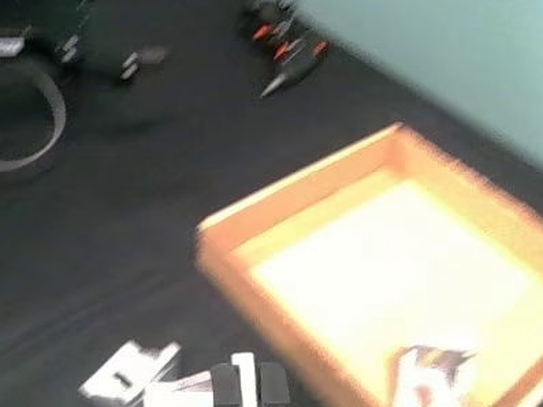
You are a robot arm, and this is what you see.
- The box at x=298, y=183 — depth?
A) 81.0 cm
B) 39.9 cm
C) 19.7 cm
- B
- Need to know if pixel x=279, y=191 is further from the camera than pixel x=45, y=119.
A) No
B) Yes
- A
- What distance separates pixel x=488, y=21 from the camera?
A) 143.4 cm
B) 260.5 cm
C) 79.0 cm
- C
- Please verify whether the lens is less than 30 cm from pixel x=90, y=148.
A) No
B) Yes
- A
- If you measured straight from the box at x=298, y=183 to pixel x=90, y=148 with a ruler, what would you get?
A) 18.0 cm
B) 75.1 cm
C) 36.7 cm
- A
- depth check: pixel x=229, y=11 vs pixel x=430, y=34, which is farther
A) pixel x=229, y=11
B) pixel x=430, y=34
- B
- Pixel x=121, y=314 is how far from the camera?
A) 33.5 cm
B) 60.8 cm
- A
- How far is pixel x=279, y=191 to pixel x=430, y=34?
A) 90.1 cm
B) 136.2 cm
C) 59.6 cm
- C
